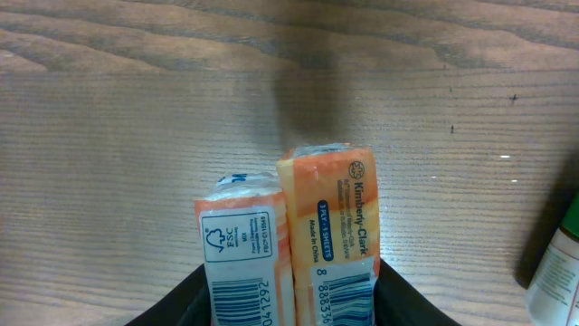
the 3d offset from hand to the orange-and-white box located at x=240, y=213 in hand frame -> To bring the fingertips to the orange-and-white box located at x=240, y=213, the gripper must move 1.1cm to the left, 3.1cm up and 1.3cm back.
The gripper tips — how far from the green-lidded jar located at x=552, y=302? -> From the fingertips, the distance to the green-lidded jar located at x=552, y=302 comes to 18.4cm.
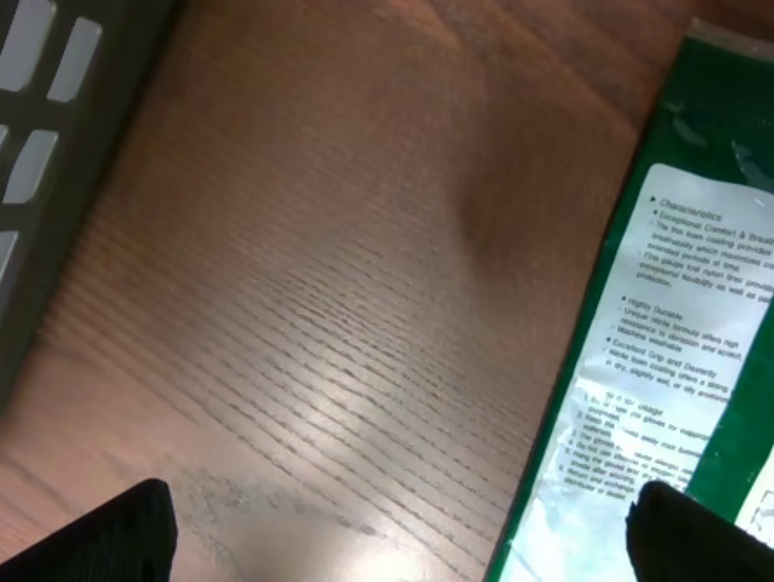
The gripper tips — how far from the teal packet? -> From the fingertips, the distance to the teal packet comes to 15.1cm.
